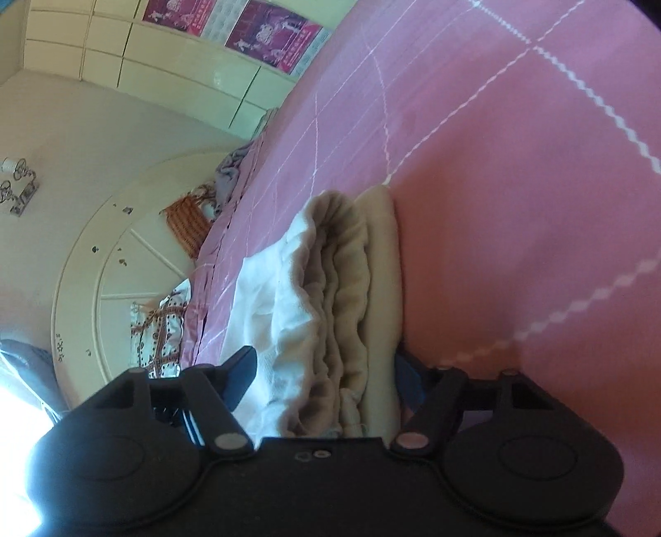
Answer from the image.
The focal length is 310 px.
<question>How far is the rounded white headboard from where the picture was taken (cm)? Answer 'N/A' if you can't see it.</question>
<answer>about 107.4 centimetres</answer>
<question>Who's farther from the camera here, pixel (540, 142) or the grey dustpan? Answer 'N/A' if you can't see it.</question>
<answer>N/A</answer>
